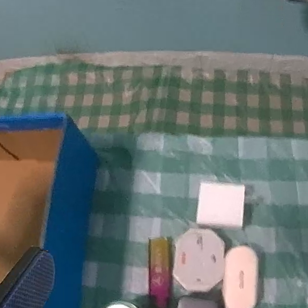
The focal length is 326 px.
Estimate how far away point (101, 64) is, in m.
0.908
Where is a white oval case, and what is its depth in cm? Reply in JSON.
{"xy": [241, 279], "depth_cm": 31.6}
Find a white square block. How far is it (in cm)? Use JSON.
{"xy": [221, 206], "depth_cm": 35.0}
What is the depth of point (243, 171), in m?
0.393
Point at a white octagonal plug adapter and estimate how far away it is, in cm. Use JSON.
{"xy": [199, 262], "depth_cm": 33.2}
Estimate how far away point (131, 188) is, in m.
0.394
